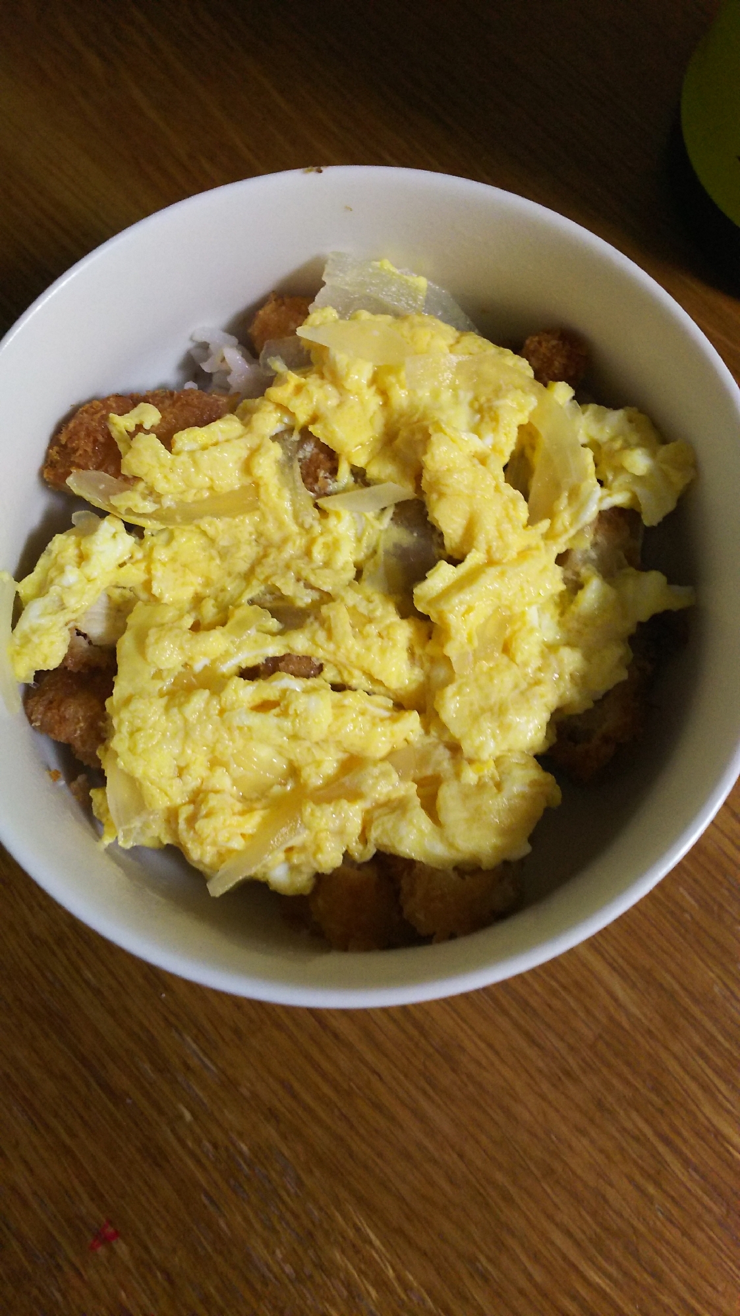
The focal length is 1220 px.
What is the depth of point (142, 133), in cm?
28.8
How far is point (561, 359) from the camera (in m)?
0.249
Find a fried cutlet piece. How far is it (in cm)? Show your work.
Pixel: (101, 443)
Edges: (43, 463), (232, 398)
Apparent span = sqrt((232 - 43)^2 + (463 - 398)^2) = 200 px
Actual span: about 4.0 cm
Distance = focal length * actual span / apparent span = 1220 * 4.0 / 200 = 24.4 cm
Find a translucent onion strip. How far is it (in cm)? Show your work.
Pixel: (292, 810)
Edges: (208, 883), (437, 741)
Apparent span = sqrt((437 - 208)^2 + (883 - 741)^2) = 269 px
Actual span: about 5.2 cm
Distance = focal length * actual span / apparent span = 1220 * 5.2 / 269 = 23.6 cm
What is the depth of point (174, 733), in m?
0.236
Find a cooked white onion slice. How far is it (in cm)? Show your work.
Pixel: (165, 514)
Edges: (71, 489), (253, 511)
Apparent span = sqrt((253 - 71)^2 + (511 - 489)^2) = 183 px
Actual span: about 3.7 cm
Distance = focal length * actual span / apparent span = 1220 * 3.7 / 183 = 24.7 cm
